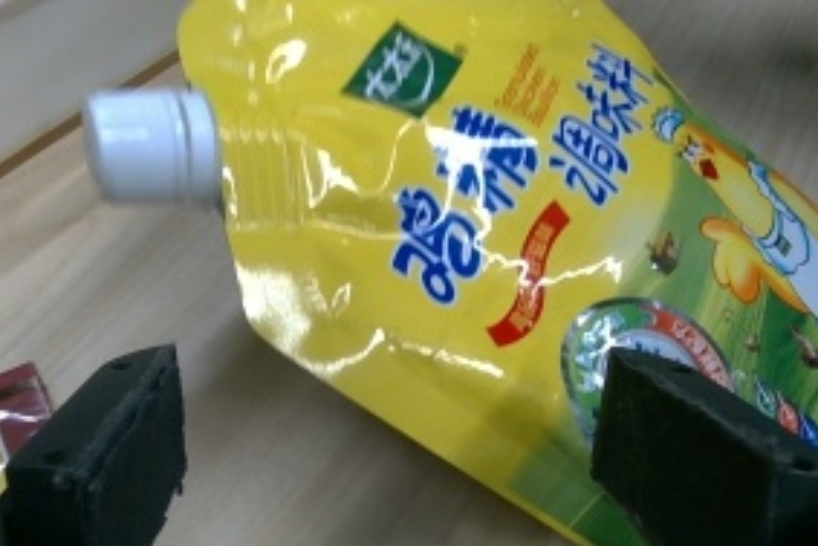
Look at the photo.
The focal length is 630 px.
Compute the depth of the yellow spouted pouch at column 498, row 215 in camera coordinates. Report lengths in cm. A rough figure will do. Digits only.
14

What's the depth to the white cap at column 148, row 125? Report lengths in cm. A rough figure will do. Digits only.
11

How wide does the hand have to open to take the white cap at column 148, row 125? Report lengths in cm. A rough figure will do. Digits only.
2

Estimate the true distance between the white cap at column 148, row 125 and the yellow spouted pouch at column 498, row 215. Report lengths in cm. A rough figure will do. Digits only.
7

